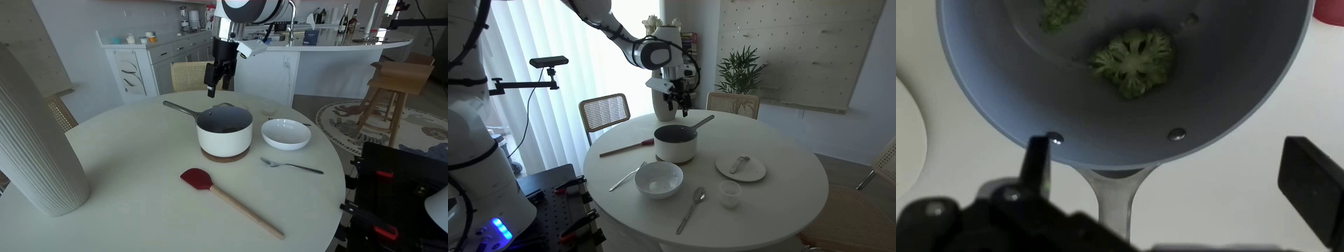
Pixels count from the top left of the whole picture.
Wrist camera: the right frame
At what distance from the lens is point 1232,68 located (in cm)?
31.2

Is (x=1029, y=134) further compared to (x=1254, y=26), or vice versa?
(x=1254, y=26)

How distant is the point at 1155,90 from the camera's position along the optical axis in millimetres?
348

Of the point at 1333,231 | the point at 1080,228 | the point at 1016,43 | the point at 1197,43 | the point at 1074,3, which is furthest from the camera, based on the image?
the point at 1197,43

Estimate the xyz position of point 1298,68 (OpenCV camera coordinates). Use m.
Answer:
(0.161, -0.052, 0.403)

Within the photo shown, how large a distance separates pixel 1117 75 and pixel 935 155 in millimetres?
194

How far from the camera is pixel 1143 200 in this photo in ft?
1.538

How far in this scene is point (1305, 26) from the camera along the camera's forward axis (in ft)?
0.815

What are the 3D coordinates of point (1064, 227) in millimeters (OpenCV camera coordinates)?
(-12, 22, 95)

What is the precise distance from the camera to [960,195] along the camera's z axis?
0.426 meters

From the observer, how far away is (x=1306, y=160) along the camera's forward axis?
0.485 ft

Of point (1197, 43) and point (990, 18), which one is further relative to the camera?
point (1197, 43)

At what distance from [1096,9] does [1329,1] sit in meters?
0.189

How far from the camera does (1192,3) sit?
338 millimetres

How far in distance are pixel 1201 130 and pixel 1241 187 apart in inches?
7.91

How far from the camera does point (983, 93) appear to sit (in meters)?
0.251

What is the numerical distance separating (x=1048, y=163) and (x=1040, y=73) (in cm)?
19.7
